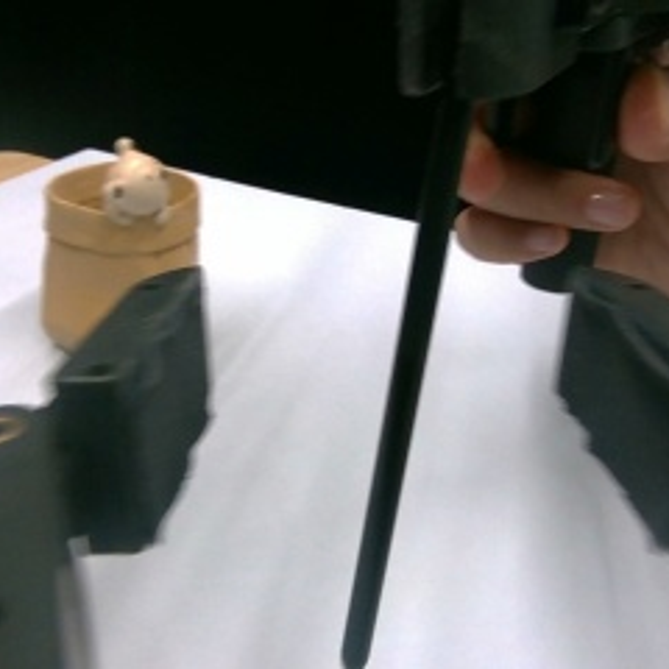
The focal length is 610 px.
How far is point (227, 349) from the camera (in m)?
0.329
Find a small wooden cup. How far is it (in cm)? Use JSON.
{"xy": [101, 257], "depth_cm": 27.4}
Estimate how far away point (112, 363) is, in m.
0.078
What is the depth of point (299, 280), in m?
0.410
